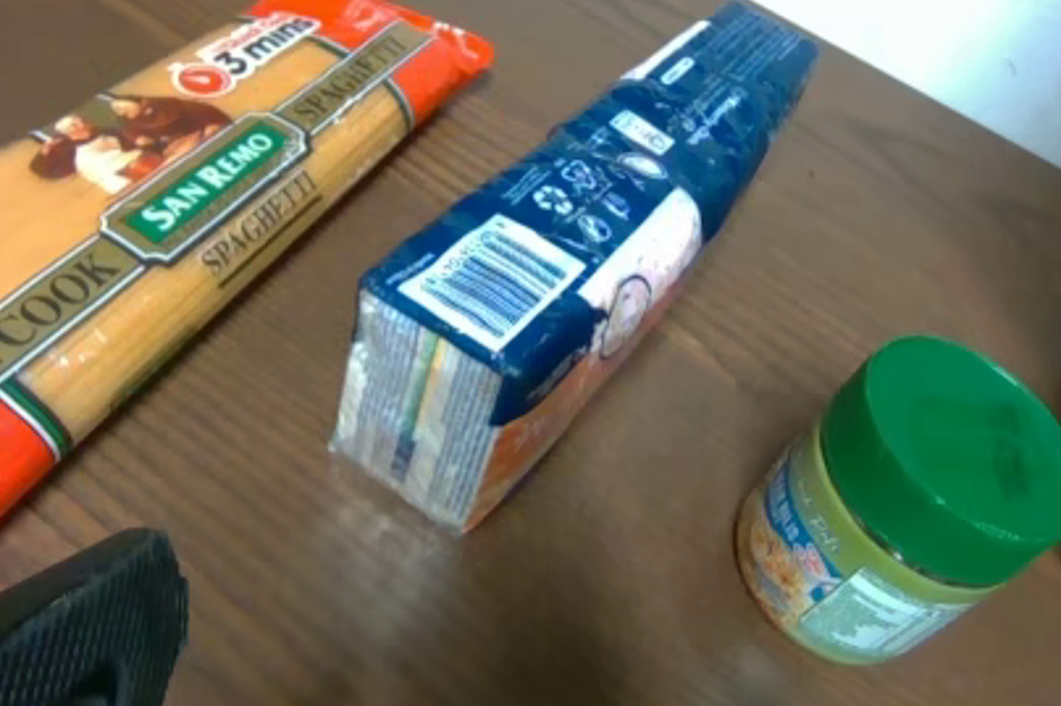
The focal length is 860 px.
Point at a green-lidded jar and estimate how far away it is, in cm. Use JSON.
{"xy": [912, 502], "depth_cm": 21.3}
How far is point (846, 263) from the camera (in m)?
0.413
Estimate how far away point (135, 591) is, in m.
0.085
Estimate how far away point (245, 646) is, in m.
0.212
